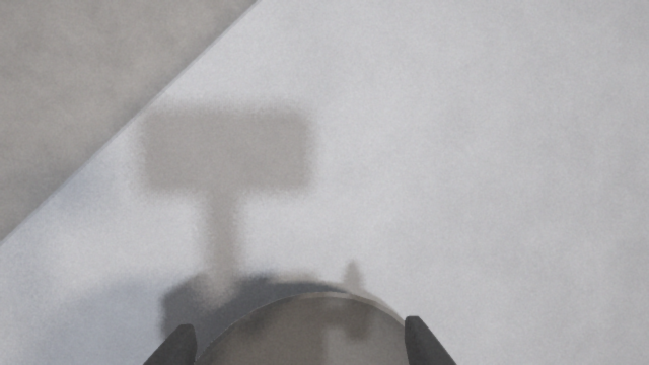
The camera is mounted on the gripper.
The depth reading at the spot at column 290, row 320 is 12.3 in.
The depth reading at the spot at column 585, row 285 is 15.8 in.
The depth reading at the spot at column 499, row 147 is 14.3 in.
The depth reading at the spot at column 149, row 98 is 38.3 in.
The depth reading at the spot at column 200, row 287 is 11.9 in.
